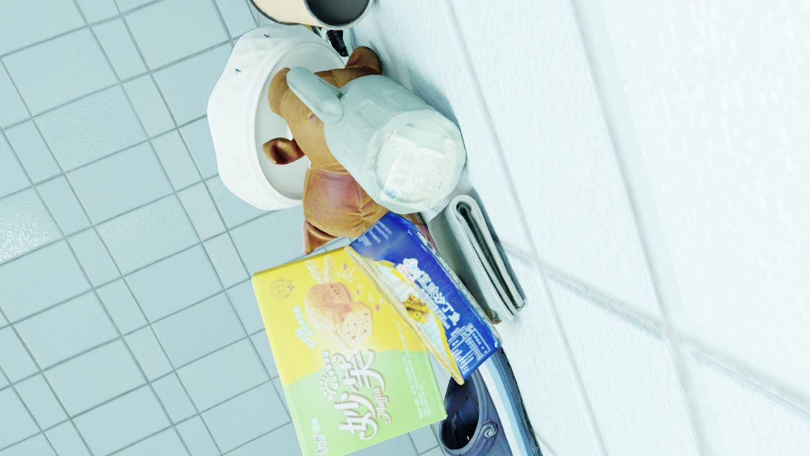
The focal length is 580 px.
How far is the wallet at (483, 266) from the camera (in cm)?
49.2
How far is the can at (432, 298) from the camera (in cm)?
45.8
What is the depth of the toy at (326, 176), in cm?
58.9
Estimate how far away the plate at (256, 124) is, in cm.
63.0
